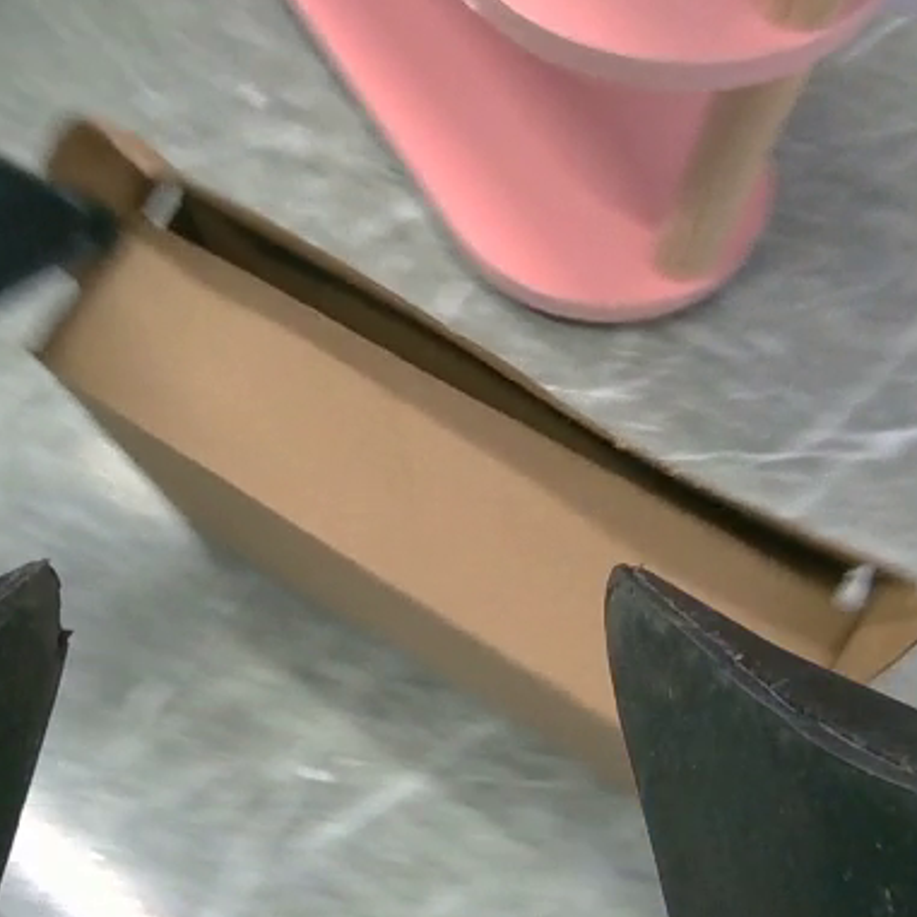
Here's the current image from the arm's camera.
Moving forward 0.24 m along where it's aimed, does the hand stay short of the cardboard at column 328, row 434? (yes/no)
no

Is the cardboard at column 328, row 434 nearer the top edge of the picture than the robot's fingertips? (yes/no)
yes

